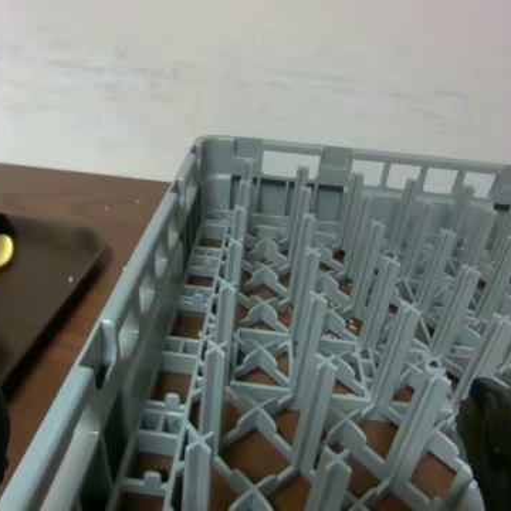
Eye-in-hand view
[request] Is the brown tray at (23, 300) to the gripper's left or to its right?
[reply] left
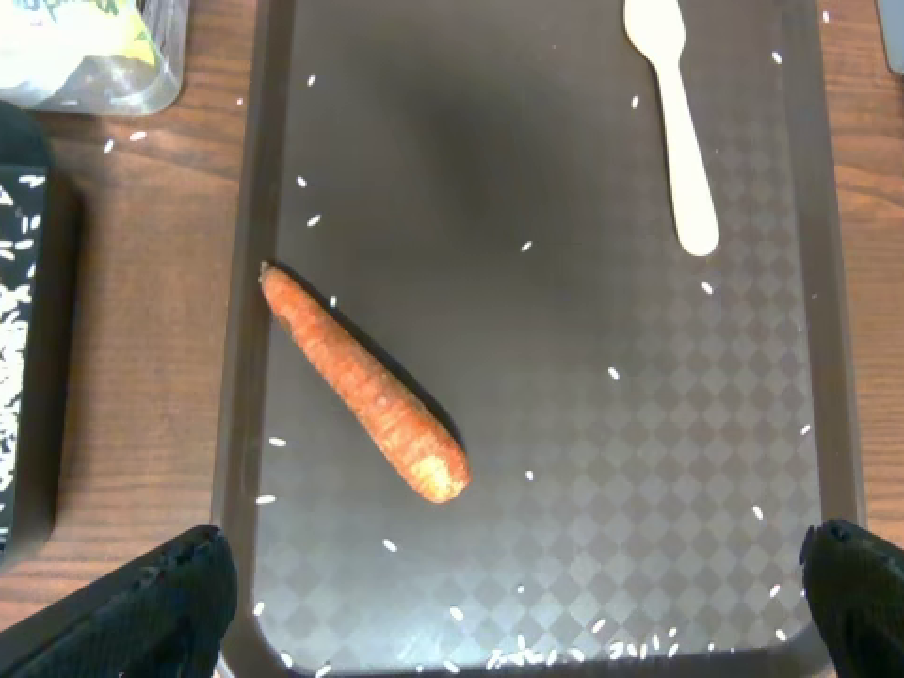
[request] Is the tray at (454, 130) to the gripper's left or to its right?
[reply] left
